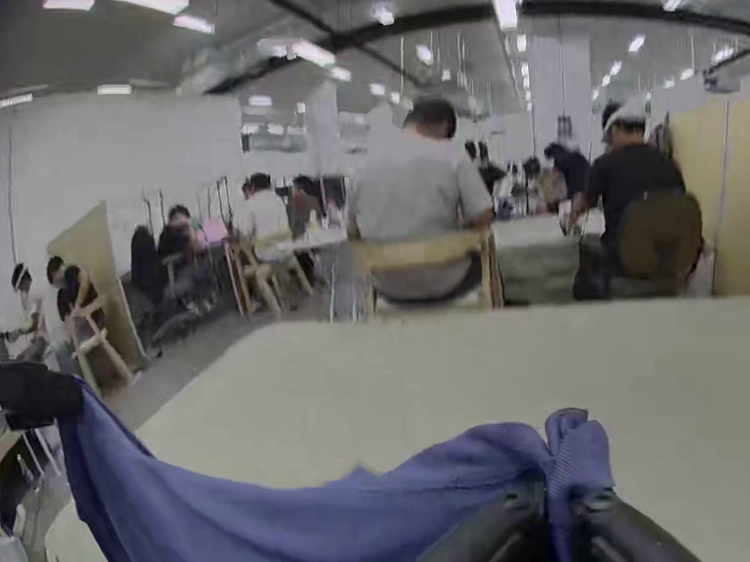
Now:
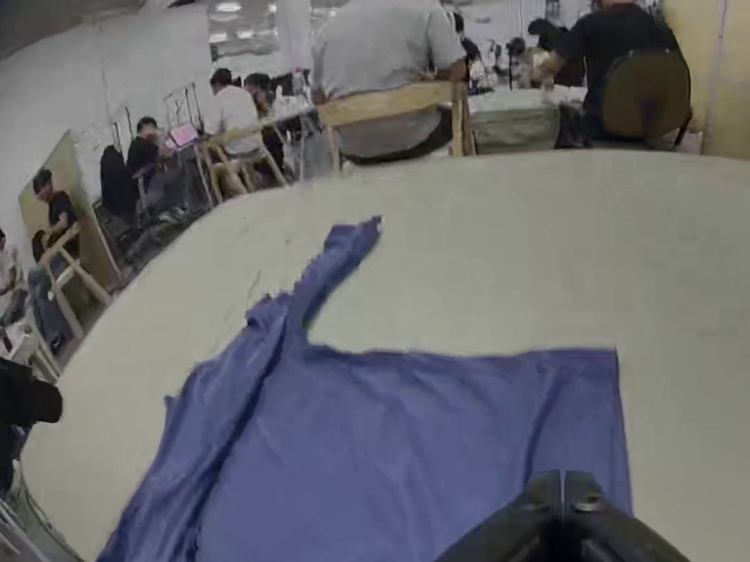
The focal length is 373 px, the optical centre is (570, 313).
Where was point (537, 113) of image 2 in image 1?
[558, 248]
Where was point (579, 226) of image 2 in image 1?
[610, 402]
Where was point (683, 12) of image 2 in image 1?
[688, 132]
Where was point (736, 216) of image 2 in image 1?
[749, 374]
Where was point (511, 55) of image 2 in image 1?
[527, 174]
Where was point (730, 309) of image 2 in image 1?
[744, 483]
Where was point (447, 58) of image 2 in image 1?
[476, 206]
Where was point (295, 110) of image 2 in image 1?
[329, 238]
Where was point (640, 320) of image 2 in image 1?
[668, 503]
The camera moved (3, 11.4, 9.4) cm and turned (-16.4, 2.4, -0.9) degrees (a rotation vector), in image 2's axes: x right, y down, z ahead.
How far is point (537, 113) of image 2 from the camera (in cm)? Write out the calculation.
Same point in image 1: (558, 248)
Lens distortion: too large to triangulate
Estimated depth ≈ 184.4 cm
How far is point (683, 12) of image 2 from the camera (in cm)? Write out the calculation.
Same point in image 1: (688, 132)
Lens distortion: too large to triangulate
Estimated depth ≈ 218.5 cm
